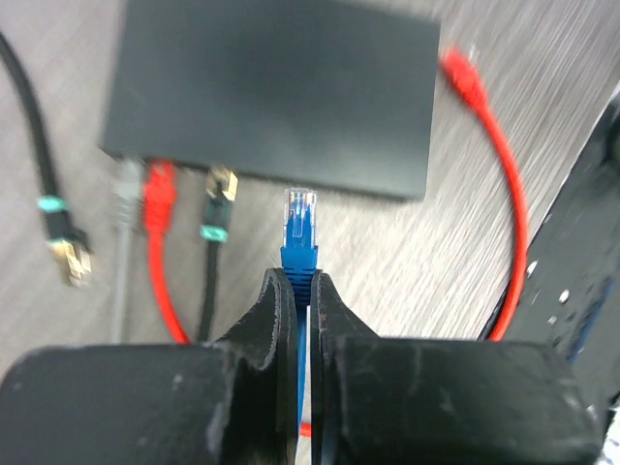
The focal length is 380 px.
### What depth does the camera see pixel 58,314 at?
0.182 m

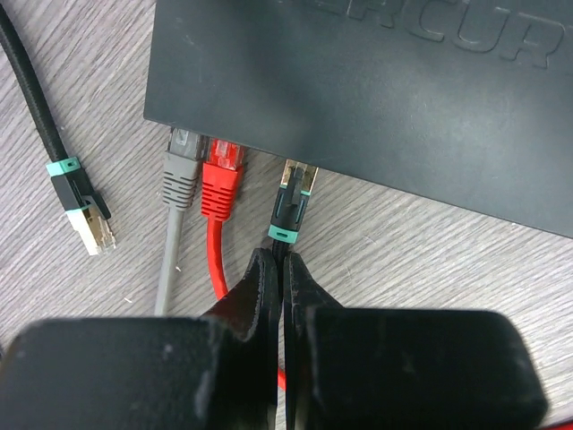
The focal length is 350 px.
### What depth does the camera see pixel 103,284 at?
0.172 m

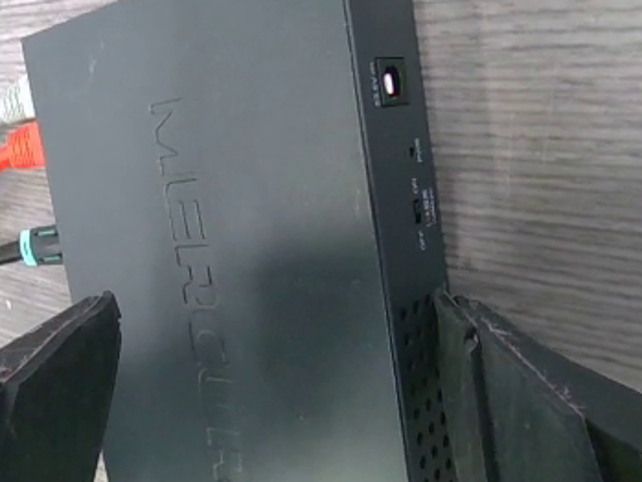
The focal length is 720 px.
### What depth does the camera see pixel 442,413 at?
0.145 m

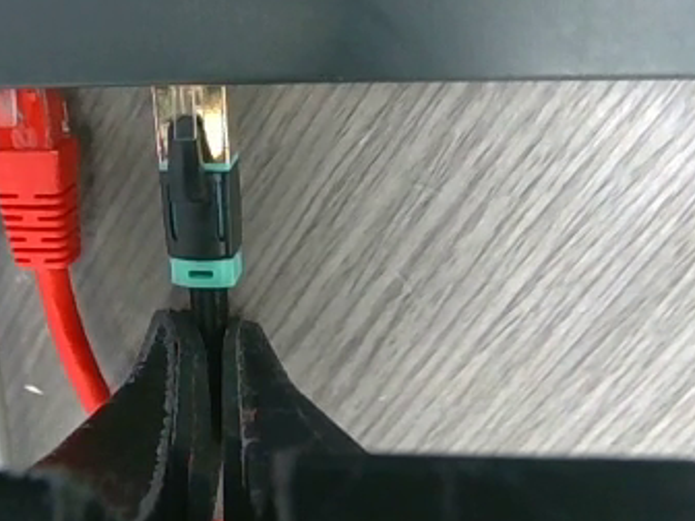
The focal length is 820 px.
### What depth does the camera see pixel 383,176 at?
0.139 m

